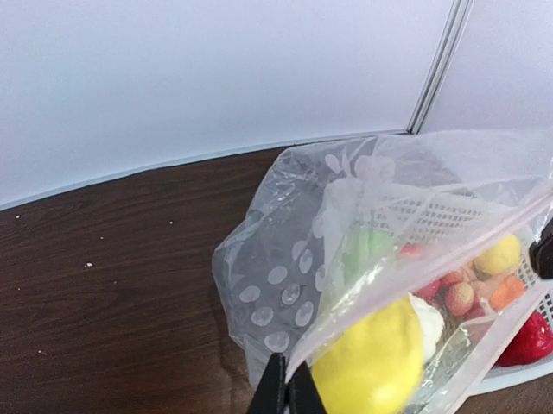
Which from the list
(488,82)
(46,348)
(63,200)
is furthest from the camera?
(488,82)

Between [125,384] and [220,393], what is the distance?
108 millimetres

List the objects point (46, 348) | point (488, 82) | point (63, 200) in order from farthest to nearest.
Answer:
point (488, 82) > point (63, 200) > point (46, 348)

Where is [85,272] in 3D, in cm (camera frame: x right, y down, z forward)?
(-27.3, 7.8, 33.2)

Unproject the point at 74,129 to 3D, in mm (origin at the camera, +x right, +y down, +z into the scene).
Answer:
(-353, -144, 388)

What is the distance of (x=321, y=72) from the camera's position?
513mm

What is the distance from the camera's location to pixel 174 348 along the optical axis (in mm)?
290

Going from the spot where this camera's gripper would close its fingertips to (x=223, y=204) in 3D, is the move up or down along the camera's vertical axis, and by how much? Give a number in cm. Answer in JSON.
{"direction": "up", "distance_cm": 7.0}

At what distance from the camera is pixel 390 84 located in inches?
23.40

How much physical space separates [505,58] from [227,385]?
762 mm

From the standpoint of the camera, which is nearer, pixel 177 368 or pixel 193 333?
pixel 177 368

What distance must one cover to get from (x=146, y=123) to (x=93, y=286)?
0.283 meters

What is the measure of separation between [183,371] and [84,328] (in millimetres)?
140

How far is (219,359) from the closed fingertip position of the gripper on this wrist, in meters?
0.236

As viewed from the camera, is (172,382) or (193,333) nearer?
(172,382)

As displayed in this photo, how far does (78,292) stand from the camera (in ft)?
1.019

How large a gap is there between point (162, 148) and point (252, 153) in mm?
173

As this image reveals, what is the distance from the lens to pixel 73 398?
223 mm

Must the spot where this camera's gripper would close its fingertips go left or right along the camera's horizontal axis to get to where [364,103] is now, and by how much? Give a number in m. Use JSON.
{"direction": "right", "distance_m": 0.180}

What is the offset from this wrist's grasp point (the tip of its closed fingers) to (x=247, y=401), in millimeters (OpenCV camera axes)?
(-40, 144, 170)

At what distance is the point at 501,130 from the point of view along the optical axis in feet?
1.647

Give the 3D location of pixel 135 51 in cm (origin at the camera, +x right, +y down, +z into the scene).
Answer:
(-22.5, -24.9, 35.3)

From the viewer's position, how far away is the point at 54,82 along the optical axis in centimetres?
31.9

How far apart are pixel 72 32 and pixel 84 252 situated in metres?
0.326

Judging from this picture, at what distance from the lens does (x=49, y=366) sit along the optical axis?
237 mm

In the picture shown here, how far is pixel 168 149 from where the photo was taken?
1.642 ft

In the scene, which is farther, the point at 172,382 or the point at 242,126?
the point at 242,126
